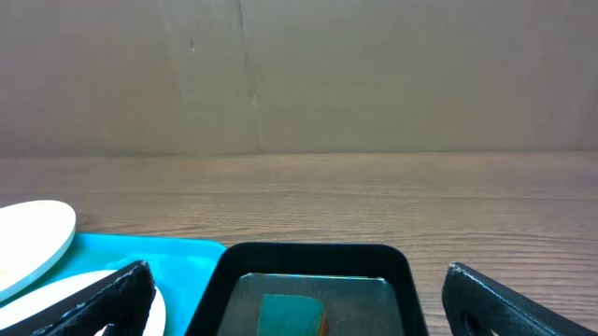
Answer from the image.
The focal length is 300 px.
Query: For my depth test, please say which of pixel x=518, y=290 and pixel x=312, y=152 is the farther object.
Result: pixel x=312, y=152
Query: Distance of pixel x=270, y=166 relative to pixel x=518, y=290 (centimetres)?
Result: 41.8
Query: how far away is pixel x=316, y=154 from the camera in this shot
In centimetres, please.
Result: 62.7
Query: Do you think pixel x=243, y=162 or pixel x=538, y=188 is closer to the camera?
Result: pixel x=538, y=188
